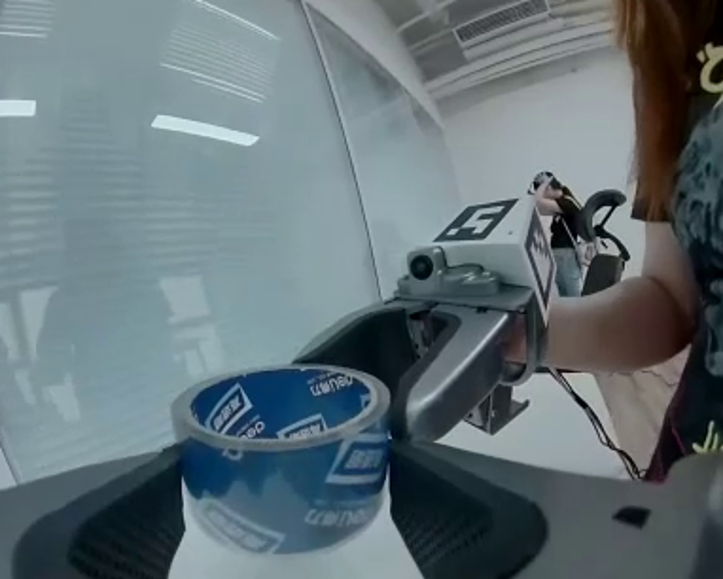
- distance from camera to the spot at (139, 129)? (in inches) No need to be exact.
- 15 inches
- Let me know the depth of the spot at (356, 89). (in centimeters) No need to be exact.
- 115 centimeters
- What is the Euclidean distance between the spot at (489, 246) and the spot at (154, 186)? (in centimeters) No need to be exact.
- 52 centimeters
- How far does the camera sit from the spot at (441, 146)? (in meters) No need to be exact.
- 2.36 meters
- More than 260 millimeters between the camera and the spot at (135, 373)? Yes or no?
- yes
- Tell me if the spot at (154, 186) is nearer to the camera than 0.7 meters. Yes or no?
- yes
